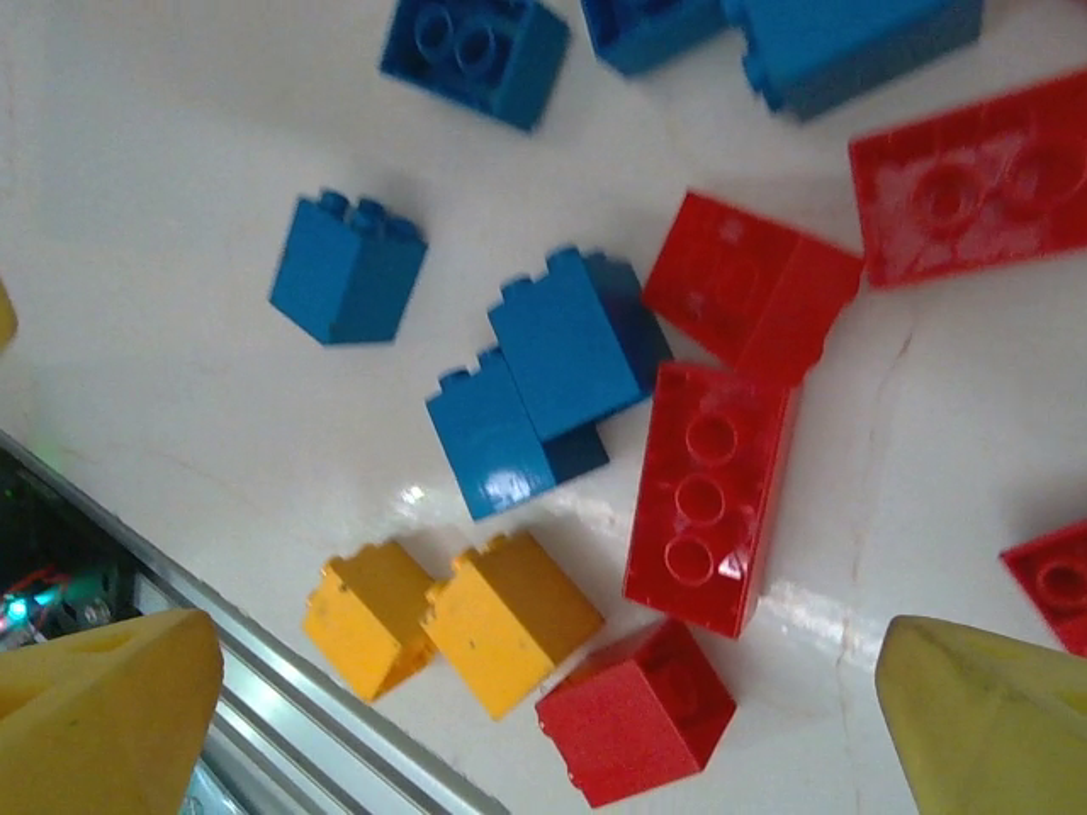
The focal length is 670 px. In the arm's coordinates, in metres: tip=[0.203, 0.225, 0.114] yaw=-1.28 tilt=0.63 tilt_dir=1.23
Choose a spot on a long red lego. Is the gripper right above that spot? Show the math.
Long red lego: at (719, 425)
Spot straight below the gripper: (716, 513)
Offset right in the image ≈ -0.001 m
Offset up in the image ≈ 0.021 m
Image right, in the arm's axes = (cos(yaw), sin(yaw)) = (cos(-1.28), sin(-1.28)) = (0.287, -0.958)
Image up, in the arm's axes = (-sin(yaw), cos(yaw)) = (0.958, 0.287)
Move = offset right × image right + offset up × image up = -0.001 × (0.287, -0.958) + 0.021 × (0.958, 0.287) = (0.020, 0.007) m
New position = tip + move = (0.203, 0.225) + (0.020, 0.007) = (0.223, 0.232) m
Length of the move = √(0.020² + 0.007²) = 0.021 m
Lined up (within 0.02 m)? 0.021 ≥ 0.02, so no
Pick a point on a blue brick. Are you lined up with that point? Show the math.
Blue brick: at (349, 267)
Spot straight below the gripper: (716, 513)
Offset right in the image ≈ -0.112 m
Offset up in the image ≈ 0.064 m
Image right, in the arm's axes = (cos(yaw), sin(yaw)) = (cos(-1.28), sin(-1.28)) = (0.287, -0.958)
Image up, in the arm's axes = (-sin(yaw), cos(yaw)) = (0.958, 0.287)
Move = offset right × image right + offset up × image up = -0.112 × (0.287, -0.958) + 0.064 × (0.958, 0.287) = (0.029, 0.126) m
New position = tip + move = (0.203, 0.225) + (0.029, 0.126) = (0.232, 0.351) m
Length of the move = √(0.029² + 0.126²) = 0.129 m
Lined up (within 0.02 m)? 0.129 ≥ 0.02, so no
